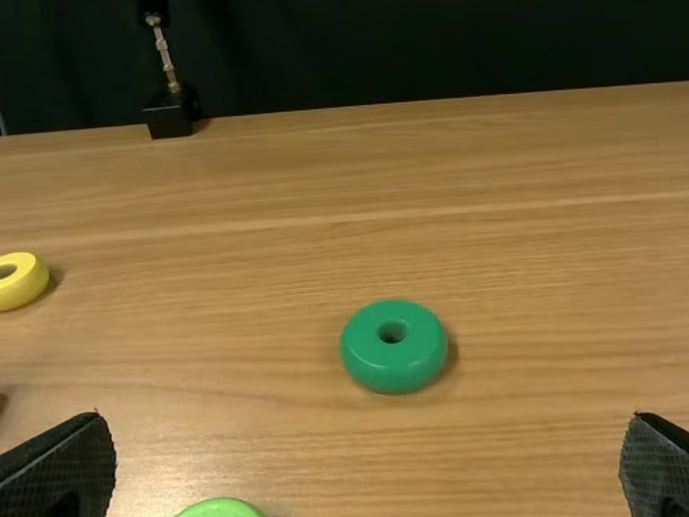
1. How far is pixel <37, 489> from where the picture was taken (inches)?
3.0 inches from the camera.
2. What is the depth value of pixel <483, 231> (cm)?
Somewhere near 38.4 centimeters.
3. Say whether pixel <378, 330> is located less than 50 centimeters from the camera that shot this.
yep
